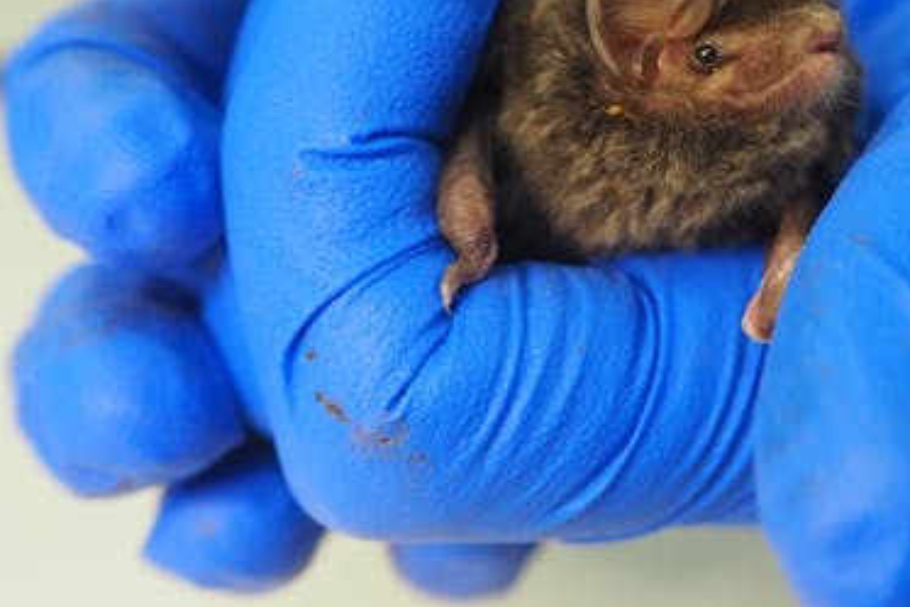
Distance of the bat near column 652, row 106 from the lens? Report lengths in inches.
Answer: 7.9
